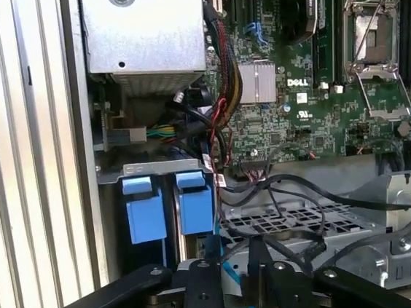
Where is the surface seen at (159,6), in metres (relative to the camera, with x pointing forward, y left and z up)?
(0.155, 0.024, 0.079)

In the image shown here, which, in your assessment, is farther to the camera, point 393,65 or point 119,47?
point 393,65

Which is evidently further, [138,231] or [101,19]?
[138,231]

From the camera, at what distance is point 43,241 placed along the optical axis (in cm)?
30.6

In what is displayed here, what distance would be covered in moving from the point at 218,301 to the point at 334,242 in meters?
0.222

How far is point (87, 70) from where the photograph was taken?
150mm

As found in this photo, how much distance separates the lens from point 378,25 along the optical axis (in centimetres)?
34.9

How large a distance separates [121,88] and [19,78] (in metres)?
0.161

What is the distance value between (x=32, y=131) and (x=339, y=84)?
33.7cm

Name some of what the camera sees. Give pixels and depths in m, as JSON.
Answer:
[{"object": "perforated cage", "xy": [291, 221], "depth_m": 0.316}]

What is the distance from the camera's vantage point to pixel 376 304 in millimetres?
86

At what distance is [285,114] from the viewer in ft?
1.090

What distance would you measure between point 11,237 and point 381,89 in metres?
0.460

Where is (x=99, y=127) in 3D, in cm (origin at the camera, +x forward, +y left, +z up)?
(17.5, 6.4, 1.6)

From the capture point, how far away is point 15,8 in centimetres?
28.0

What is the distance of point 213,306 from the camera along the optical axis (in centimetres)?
8.5

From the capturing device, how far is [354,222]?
0.299 metres

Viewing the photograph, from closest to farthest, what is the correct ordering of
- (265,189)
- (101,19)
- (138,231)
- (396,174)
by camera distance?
(101,19)
(138,231)
(396,174)
(265,189)
